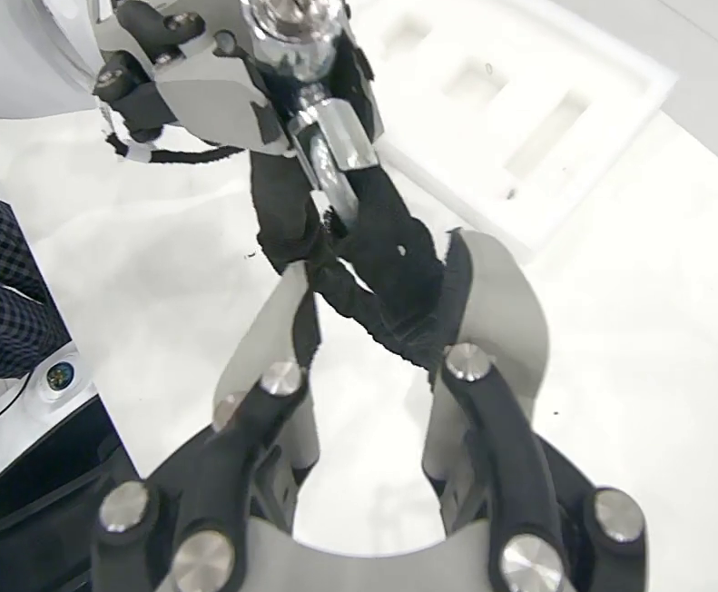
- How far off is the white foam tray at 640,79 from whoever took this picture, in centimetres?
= 34.8
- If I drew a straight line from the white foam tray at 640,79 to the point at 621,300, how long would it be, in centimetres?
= 19.7
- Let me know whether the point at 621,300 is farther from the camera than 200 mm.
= yes
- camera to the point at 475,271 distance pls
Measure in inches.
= 4.1
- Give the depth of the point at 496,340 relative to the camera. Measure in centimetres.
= 9.4
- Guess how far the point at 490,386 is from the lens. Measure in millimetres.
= 83
